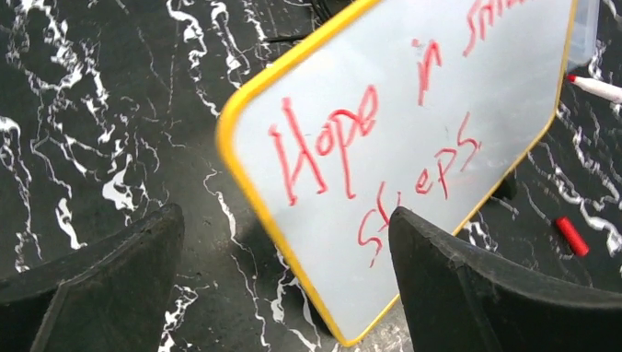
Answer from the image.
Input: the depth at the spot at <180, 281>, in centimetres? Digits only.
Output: 37.0
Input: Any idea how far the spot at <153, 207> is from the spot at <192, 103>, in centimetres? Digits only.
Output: 11.9
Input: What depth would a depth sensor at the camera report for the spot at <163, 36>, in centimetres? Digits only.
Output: 44.1
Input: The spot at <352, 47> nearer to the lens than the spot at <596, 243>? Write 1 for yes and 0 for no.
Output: 1
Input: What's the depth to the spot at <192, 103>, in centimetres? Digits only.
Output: 42.3
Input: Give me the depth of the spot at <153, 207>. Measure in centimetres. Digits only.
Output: 38.5
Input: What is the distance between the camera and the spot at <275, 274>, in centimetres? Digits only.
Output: 38.7
